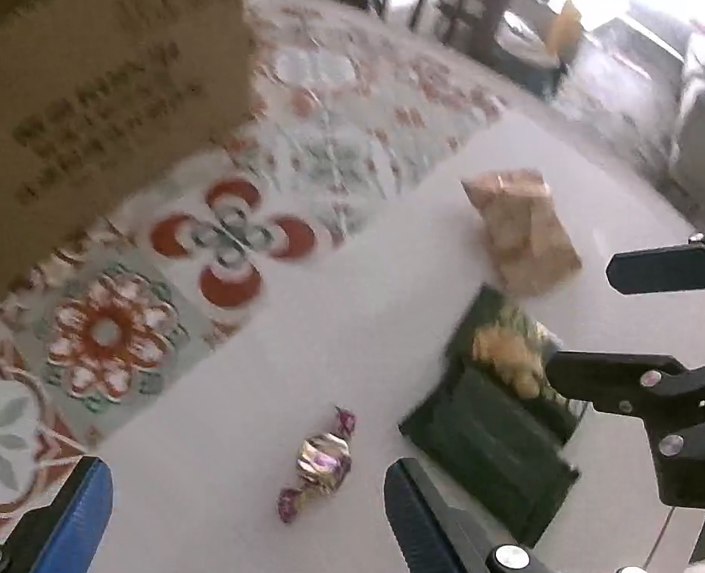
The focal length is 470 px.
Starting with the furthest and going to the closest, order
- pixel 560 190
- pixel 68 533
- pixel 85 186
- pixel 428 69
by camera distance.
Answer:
pixel 428 69 → pixel 560 190 → pixel 85 186 → pixel 68 533

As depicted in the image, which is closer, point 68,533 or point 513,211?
point 68,533

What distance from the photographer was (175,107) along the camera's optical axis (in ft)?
0.830

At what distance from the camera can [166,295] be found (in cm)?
23.5

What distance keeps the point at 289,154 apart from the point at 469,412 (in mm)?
200

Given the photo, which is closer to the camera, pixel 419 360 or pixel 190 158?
pixel 419 360

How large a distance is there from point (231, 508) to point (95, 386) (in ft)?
0.303

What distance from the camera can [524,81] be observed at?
1.626 meters

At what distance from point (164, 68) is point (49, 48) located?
0.245ft

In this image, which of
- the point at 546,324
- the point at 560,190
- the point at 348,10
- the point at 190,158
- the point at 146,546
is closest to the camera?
the point at 146,546

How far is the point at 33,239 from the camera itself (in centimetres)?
21.8

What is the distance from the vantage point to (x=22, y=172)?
186 mm

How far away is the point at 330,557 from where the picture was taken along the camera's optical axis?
0.176 m

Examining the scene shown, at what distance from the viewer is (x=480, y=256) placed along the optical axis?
0.280 m

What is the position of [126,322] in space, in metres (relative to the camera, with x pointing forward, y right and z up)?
(0.223, -0.118, -0.017)

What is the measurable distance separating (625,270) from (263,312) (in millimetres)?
178

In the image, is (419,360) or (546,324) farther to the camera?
(546,324)

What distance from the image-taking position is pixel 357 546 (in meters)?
0.181

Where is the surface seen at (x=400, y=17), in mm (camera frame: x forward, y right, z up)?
(609, 92, 398)

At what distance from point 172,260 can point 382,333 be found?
0.123 meters

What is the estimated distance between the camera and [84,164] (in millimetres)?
220

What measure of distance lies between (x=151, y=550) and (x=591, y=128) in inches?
83.15

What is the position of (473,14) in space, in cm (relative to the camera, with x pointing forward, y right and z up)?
(52.2, 17.6, 35.3)
